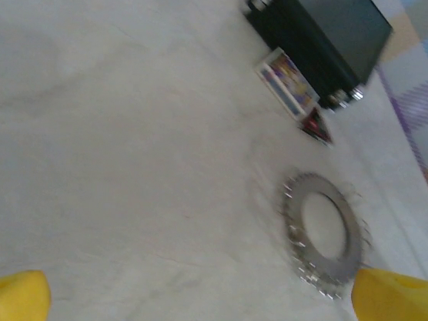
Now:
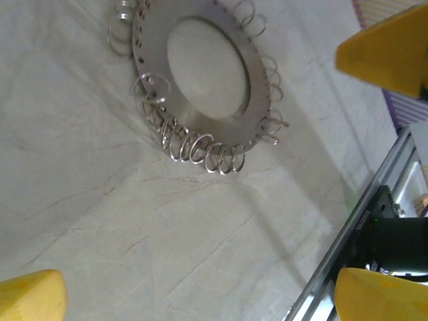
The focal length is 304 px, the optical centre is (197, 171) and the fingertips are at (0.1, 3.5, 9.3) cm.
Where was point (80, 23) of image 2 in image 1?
[263, 196]
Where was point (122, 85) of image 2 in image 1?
[279, 231]
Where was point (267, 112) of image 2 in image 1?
[359, 257]
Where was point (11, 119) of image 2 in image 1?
[231, 243]
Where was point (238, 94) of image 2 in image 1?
[340, 243]
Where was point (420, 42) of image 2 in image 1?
out of view
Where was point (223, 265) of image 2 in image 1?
out of view
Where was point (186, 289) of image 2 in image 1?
out of view
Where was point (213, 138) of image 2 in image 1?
[325, 271]
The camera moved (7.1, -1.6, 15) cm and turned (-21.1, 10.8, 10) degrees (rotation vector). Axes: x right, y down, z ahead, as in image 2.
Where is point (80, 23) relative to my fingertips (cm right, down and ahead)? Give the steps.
Match in image 1: (263, 196)
Lens distortion: small
With the camera's turn undone = (263, 196) rotated by (21.1, -10.8, -10) degrees = (199, 75)
Shift in x = 199 − 80 = 119 px
Pixels from centre = 199 − 197 = 2 px
Depth = (focal length × move right − pixels from centre × move ahead) ÷ shift = (304 × 7.1 − 2 × 15) ÷ 119 = (2158.4 − 30) ÷ 119 = 2128.4 ÷ 119 = 17.9 cm
Right of the camera ≈ -7.0 cm
Down from the camera ≈ -8.9 cm
From the fingertips = (right, down, depth) − fingertips = (-7.0, -8.9, 17.9) − (0.1, 3.5, 9.3) = (-7.1, -12.4, 8.6) cm
If I closed now, would that point be between the fingertips? no
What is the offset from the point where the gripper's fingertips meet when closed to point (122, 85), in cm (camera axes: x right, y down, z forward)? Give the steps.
Match in image 1: (279, 231)
Lens distortion: small
With the camera's turn undone = (279, 231) rotated by (21.1, -10.8, -10) degrees = (219, 108)
Shift in x = 219 − 122 = 97 px
Pixels from centre = 219 − 197 = 22 px
Depth = (focal length × move right − pixels from centre × move ahead) ÷ shift = (304 × 7.1 − 22 × 15) ÷ 97 = (2158.4 − 330) ÷ 97 = 1828.4 ÷ 97 = 18.8 cm
Right of the camera = (x − centre x) × depth ÷ focal length = (122 − 197) × 18.8 ÷ 304 = -4.6 cm
Down from the camera = (y − centre y) × depth ÷ focal length = (85 − 171) × 18.8 ÷ 304 = -5.3 cm
From the fingertips = (right, down, depth) − fingertips = (-4.6, -5.3, 18.8) − (0.1, 3.5, 9.3) = (-4.7, -8.8, 9.5) cm
If I closed now, would that point be between the fingertips? no
